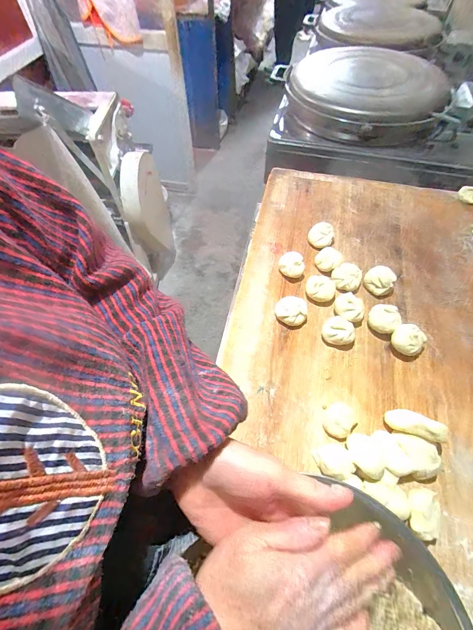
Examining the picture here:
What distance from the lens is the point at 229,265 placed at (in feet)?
5.700

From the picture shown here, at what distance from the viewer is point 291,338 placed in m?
0.495

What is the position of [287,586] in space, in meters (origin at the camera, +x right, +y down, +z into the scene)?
(0.032, 0.170, 0.180)

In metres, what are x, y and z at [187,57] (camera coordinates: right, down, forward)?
(-0.351, -1.839, 2.054)

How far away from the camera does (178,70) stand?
59.36 inches

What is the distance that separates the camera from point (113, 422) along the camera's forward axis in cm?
17.2

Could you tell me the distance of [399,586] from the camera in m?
0.301

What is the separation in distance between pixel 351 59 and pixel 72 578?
169.3 centimetres

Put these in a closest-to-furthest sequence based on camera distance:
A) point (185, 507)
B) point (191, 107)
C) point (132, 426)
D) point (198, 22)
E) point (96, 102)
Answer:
point (132, 426) < point (185, 507) < point (96, 102) < point (198, 22) < point (191, 107)

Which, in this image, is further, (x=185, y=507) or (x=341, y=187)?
(x=341, y=187)

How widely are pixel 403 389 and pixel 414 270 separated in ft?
0.840

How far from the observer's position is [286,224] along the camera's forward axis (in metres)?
0.645

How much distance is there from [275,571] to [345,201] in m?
0.703

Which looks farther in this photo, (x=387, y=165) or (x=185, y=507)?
(x=387, y=165)

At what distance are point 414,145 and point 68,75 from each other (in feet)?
5.483

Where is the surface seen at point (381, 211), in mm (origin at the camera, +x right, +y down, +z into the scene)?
(335, -240, 665)

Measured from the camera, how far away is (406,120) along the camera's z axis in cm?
95.0

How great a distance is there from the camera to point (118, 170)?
114.2cm

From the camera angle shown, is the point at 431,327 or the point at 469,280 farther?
the point at 469,280

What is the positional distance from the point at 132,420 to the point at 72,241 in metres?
0.168

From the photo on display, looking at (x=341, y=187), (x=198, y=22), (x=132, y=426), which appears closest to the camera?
(x=132, y=426)

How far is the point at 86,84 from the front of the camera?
1513mm

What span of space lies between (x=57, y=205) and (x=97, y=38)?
73.41 inches
